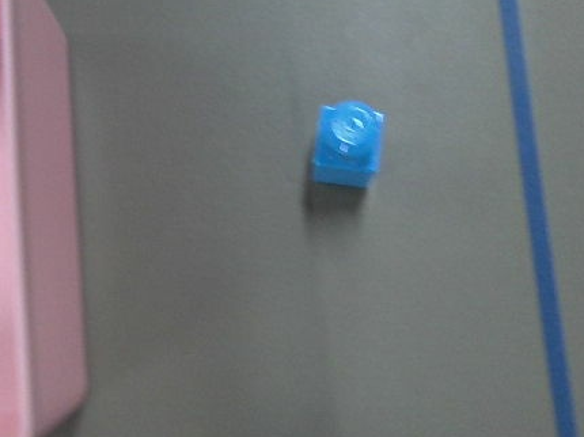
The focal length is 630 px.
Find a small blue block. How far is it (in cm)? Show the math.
Location: (347, 158)
Edge pixels: (316, 139), (381, 147)
Span in the image = sqrt((381 - 316)^2 + (147 - 139)^2) = 65 px
Physical span: about 3.2 cm
Distance = focal length * physical span / span in the image = 630 * 3.2 / 65 = 31.0 cm
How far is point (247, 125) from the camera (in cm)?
36.1
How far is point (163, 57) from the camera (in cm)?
37.4
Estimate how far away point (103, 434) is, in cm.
34.6
